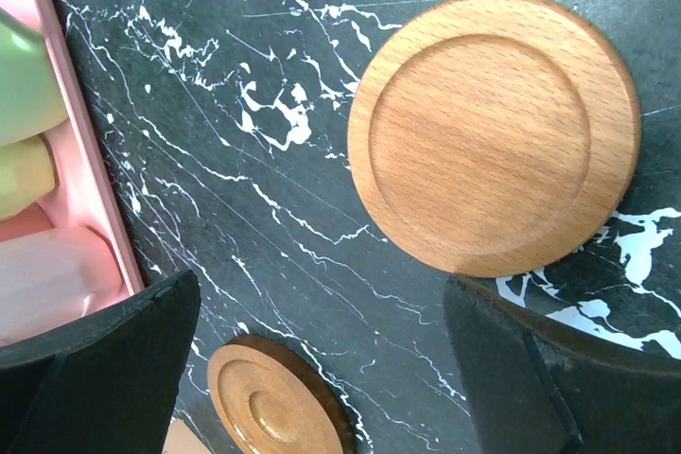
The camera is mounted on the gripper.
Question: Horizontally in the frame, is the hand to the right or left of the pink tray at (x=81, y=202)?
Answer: right

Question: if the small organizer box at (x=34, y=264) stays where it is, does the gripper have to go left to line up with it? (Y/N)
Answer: Y

